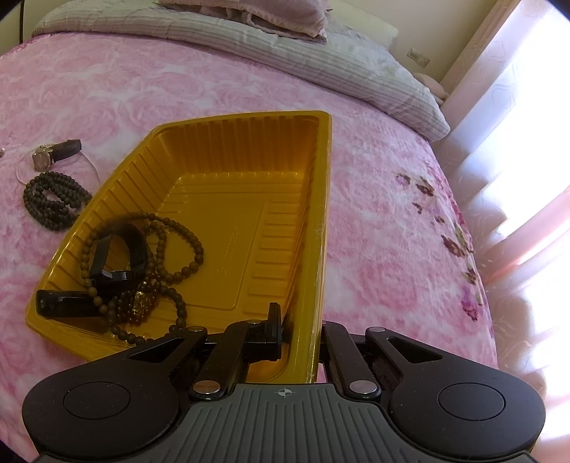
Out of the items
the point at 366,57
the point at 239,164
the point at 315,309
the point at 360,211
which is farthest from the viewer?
the point at 366,57

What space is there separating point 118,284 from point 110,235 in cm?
4.9

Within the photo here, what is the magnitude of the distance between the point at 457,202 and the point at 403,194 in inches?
37.21

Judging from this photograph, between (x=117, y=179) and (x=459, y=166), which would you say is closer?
(x=117, y=179)

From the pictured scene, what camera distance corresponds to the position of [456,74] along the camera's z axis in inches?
49.68

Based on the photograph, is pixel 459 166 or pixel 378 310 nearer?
pixel 378 310

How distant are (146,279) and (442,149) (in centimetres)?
164.0

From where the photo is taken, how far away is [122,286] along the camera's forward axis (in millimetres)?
172

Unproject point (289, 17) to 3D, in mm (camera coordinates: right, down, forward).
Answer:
(12, -596, 503)

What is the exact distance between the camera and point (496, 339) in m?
0.713

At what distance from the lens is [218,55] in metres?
0.533

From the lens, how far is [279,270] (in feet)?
0.668

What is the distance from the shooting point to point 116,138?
11.68 inches

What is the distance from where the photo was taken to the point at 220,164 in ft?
0.933

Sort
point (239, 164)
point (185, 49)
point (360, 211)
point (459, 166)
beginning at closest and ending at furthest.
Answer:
point (239, 164), point (360, 211), point (185, 49), point (459, 166)

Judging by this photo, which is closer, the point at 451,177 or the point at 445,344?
the point at 445,344

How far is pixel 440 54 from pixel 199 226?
2.156 metres

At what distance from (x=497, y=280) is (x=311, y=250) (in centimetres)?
103.3

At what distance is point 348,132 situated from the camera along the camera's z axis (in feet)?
1.679

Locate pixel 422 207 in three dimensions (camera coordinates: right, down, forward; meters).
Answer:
(0.258, -0.073, 0.447)

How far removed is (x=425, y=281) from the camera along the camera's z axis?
0.336 meters

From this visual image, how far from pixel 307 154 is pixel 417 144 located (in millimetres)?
539

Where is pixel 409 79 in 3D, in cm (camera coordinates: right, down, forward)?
(38.0, -50.8, 62.8)
